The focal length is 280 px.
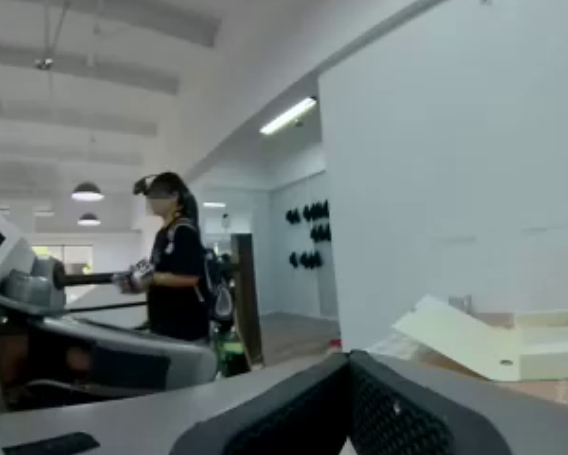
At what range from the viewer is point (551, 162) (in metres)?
0.656

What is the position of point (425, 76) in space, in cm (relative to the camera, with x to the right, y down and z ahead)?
(58.8, -65.7, 103.9)

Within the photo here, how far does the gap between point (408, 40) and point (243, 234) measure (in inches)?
76.32

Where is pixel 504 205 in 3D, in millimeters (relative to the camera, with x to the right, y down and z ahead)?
(751, -71, 798)

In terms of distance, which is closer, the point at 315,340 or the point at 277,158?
the point at 315,340

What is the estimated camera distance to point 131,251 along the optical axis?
18.135ft

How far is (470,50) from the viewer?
2.819ft

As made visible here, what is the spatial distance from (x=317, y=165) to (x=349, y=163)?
2876 millimetres

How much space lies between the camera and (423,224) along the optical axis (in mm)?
1072

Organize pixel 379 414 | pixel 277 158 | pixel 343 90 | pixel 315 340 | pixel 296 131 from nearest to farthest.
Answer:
1. pixel 379 414
2. pixel 343 90
3. pixel 315 340
4. pixel 296 131
5. pixel 277 158

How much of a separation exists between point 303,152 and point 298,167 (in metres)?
0.272

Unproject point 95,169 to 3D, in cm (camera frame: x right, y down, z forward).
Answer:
(-367.0, -106.0, 518.7)

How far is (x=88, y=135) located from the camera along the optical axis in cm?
459.8

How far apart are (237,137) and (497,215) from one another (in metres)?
2.262

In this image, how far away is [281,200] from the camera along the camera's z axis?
4.964m

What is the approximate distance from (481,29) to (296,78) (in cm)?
114.5

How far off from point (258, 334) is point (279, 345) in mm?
902

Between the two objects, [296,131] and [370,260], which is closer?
[370,260]

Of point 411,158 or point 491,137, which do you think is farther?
point 411,158

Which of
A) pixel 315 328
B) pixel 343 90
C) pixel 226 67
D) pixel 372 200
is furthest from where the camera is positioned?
pixel 315 328

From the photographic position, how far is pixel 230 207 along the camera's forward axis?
15.910 ft

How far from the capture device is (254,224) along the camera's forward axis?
499.5 centimetres

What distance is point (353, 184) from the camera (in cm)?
139.4
